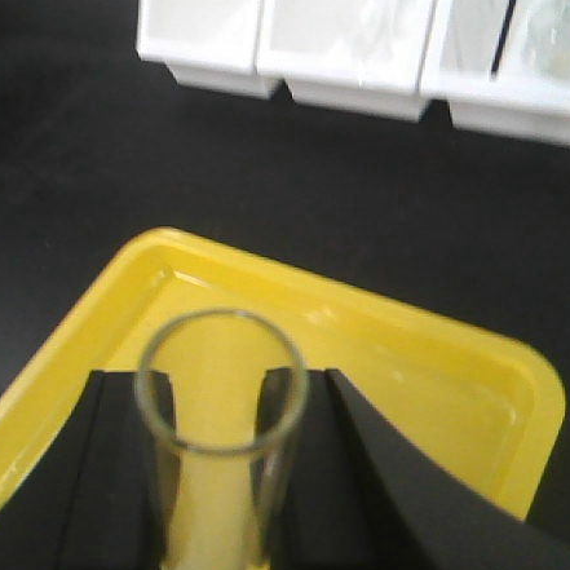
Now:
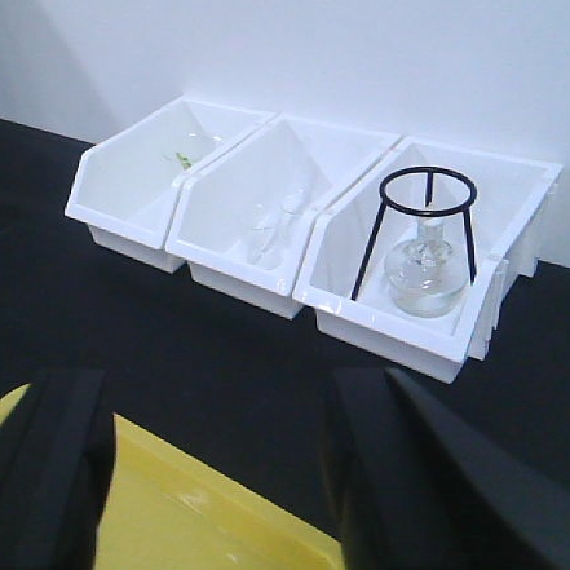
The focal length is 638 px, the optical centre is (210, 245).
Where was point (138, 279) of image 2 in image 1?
[233, 112]
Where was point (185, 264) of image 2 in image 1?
[282, 84]
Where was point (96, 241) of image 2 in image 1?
[178, 81]
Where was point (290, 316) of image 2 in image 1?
[416, 117]
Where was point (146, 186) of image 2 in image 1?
[221, 6]
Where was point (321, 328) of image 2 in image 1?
[457, 125]
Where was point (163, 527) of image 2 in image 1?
[313, 358]
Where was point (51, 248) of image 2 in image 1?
[132, 98]
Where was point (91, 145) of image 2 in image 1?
out of view
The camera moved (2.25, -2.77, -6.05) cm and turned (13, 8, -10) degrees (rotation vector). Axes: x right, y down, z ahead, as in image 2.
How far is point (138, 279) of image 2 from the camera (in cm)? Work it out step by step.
Same point in image 1: (233, 112)
Lens distortion: small
With the camera's turn undone = (233, 112) rotated by (-13, -8, 10) degrees = (154, 256)
Shift in y = 256 - 279 = -23 px
Pixels from centre = 256 - 245 = 11 px
Depth = (focal length * move down - pixels from centre * move ahead) / shift = (638 * (-2.77) - 11 * (-6.05)) / (-23) = (-1767.26 - (-66.55)) / (-23) = -1700.71 / (-23) = 73.9 cm
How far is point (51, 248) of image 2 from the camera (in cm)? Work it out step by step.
Same point in image 1: (132, 98)
Lens distortion: small
With the camera's turn undone = (132, 98) rotated by (-13, -8, 10) degrees = (57, 224)
Shift in y = 224 - 248 = -24 px
Pixels from centre = 224 - 245 = -21 px
Depth = (focal length * move down - pixels from centre * move ahead) / shift = (638 * (-2.77) - (-21) * (-6.05)) / (-24) = (-1767.26 - 127.05) / (-24) = -1894.31 / (-24) = 78.9 cm
